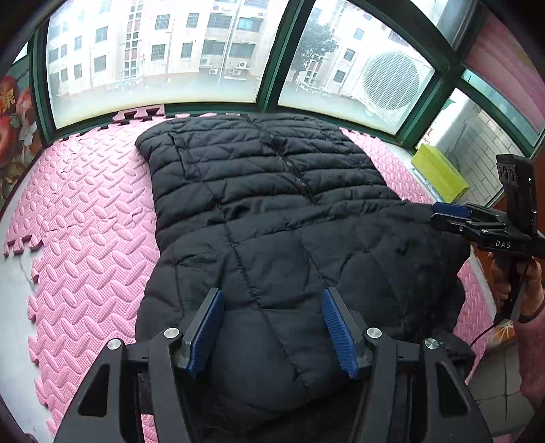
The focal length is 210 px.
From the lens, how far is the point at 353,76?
46.8cm

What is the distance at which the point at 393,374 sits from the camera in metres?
0.05

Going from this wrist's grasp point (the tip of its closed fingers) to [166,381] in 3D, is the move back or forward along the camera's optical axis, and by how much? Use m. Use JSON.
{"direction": "back", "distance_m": 0.086}

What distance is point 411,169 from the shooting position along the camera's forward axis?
62.1 cm

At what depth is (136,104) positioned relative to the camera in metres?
0.35

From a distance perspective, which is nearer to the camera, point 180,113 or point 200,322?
point 200,322

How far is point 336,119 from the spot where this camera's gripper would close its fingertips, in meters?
0.66

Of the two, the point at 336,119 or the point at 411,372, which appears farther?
the point at 336,119

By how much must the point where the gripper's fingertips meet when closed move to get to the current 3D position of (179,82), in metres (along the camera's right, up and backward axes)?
(-0.216, 0.384, -0.223)

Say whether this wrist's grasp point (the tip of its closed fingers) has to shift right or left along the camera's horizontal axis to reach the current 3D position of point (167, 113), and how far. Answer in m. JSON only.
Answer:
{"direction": "left", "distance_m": 0.242}

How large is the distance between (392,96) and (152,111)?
78.7 cm

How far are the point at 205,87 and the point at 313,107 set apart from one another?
0.32 metres

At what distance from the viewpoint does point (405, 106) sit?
61.6 centimetres

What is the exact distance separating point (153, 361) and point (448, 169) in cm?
87.3

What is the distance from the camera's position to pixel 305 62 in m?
0.40

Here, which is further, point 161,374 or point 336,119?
point 336,119

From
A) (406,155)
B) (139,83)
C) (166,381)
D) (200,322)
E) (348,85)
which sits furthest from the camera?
(406,155)

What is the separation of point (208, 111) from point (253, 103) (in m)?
0.13

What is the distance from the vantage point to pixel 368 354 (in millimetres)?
64

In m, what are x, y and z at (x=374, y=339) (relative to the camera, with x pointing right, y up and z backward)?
(0.039, -0.040, -0.067)

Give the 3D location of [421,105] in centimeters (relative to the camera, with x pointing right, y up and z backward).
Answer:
(63.3, 55.5, -60.1)

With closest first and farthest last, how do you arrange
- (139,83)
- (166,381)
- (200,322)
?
(166,381)
(200,322)
(139,83)

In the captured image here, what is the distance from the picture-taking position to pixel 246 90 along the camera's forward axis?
434 mm

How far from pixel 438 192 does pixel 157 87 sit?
2.927ft

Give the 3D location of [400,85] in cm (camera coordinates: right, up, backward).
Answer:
(46.7, 55.1, -51.9)

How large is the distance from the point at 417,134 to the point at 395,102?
0.23 metres

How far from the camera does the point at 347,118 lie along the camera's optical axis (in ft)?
2.02
